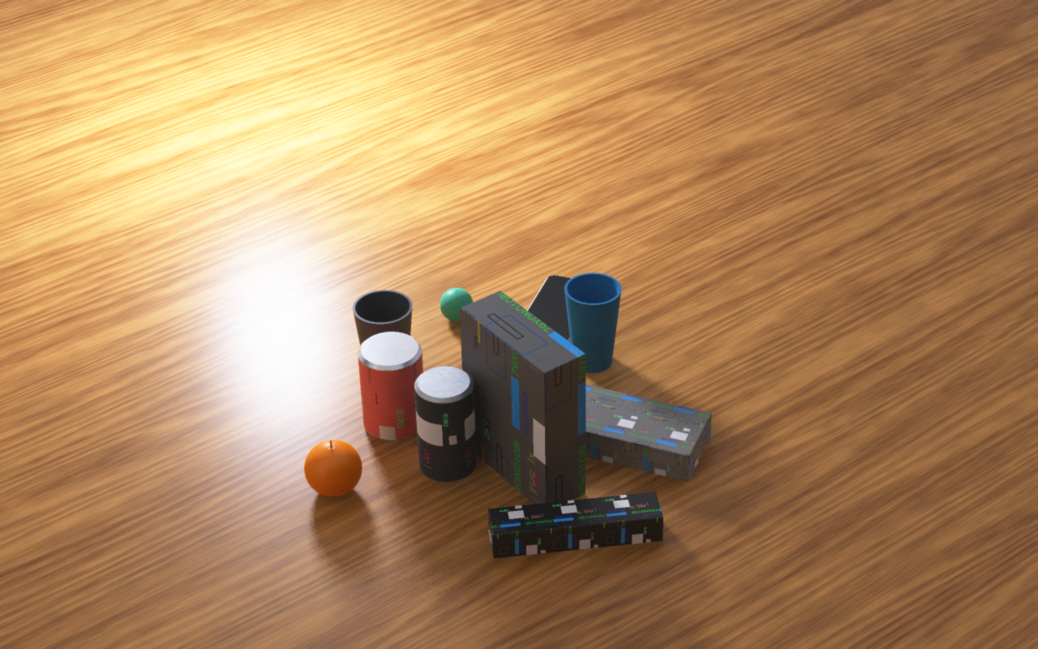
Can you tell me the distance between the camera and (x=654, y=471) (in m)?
2.176

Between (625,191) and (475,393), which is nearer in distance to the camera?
(475,393)

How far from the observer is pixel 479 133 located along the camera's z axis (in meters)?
2.822

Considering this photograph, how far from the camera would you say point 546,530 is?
2.052 meters

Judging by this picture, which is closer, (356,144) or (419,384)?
(419,384)

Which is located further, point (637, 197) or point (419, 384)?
point (637, 197)

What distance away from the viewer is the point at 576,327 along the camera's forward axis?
7.536 ft

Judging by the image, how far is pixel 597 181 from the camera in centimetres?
270.5

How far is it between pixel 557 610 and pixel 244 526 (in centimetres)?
37.2

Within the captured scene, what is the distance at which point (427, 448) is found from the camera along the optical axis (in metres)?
2.146

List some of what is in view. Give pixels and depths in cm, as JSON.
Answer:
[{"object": "can", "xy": [446, 424], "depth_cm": 211.8}, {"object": "cup", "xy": [594, 317], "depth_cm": 227.7}]

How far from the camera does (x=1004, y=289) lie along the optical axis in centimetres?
246.8

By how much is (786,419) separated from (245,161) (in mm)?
943

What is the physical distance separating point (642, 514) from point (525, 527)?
12.9cm

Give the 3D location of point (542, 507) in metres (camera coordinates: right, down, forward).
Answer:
(0.025, 0.199, 2.082)

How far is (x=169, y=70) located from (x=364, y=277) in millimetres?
684

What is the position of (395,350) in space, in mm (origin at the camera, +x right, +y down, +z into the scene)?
(-142, 30, 2194)

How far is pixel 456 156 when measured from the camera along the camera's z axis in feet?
9.078
